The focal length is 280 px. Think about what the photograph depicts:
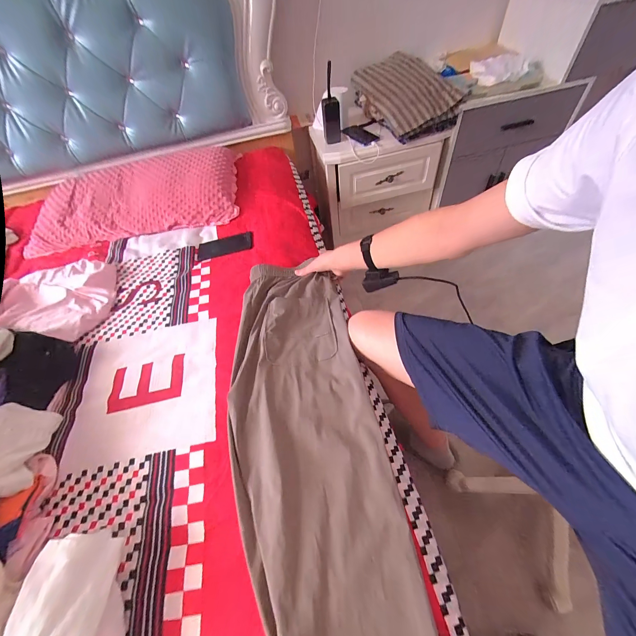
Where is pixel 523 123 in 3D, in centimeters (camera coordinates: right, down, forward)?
(73.9, -70.2, 101.9)

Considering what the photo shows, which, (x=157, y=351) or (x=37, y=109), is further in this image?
(x=37, y=109)

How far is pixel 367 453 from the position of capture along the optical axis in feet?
1.581

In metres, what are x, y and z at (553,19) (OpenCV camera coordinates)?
(0.753, -0.953, 0.904)

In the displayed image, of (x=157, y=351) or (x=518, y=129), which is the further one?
(x=518, y=129)

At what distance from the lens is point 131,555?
42.9 centimetres

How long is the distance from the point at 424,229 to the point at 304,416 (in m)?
0.376

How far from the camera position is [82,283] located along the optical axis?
0.771 m

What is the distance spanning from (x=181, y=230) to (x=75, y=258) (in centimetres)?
37.3

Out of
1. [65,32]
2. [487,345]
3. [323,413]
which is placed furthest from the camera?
[65,32]

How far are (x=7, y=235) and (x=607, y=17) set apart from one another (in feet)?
6.636

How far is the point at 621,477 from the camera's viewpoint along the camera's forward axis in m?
0.318

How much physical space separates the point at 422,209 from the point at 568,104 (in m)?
0.560

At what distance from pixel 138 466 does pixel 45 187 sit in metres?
1.204

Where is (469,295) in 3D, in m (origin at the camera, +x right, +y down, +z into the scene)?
(0.621, -0.092, 1.157)

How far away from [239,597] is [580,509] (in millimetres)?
457

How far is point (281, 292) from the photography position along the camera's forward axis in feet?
2.207

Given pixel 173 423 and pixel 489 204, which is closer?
pixel 489 204

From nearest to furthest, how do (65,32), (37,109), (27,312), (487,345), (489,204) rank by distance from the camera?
(489,204) → (487,345) → (27,312) → (65,32) → (37,109)

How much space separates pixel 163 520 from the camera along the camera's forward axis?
17.66 inches

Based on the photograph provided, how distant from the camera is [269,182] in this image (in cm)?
95.5

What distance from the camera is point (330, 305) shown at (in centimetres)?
65.5

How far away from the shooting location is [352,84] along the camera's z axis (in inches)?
42.10
